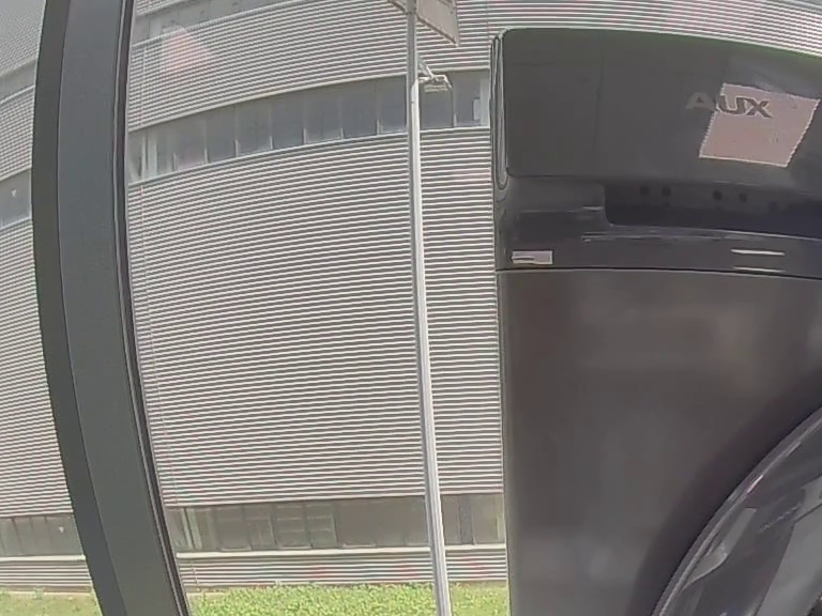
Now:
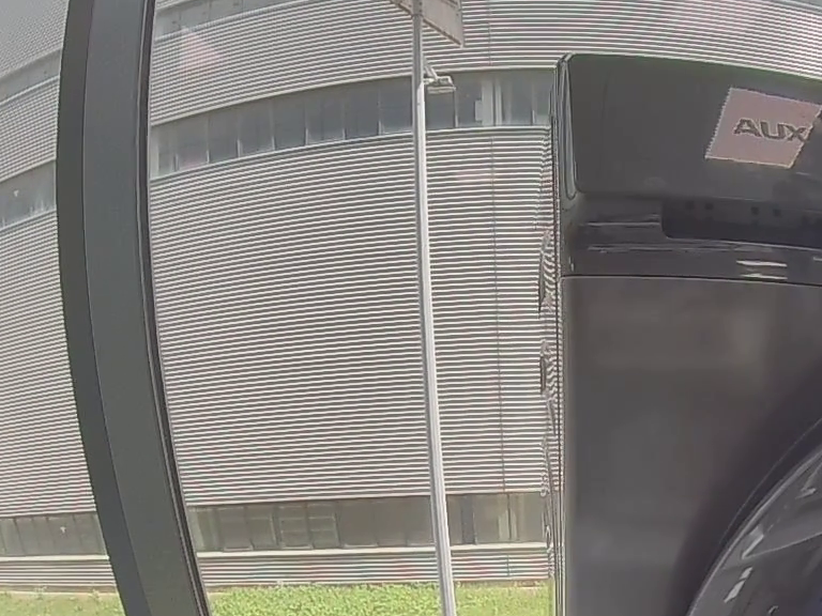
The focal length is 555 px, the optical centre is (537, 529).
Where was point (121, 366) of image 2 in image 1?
[97, 368]
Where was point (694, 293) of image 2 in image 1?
[651, 283]
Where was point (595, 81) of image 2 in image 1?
[536, 58]
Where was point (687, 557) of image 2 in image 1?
[650, 568]
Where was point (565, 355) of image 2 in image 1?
[513, 352]
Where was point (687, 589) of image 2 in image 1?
[651, 601]
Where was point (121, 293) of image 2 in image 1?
[97, 294]
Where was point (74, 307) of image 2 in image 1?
[49, 309]
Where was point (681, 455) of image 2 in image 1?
[640, 458]
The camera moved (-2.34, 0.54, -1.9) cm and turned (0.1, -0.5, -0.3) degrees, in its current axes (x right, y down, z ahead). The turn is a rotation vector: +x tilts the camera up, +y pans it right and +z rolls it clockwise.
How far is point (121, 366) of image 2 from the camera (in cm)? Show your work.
Match in image 1: (97, 368)
Lens distortion: too large to triangulate
Estimated depth ≈ 78.3 cm
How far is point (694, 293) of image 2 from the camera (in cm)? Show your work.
Match in image 1: (651, 283)
Lens distortion: too large to triangulate
Estimated depth ≈ 26.3 cm
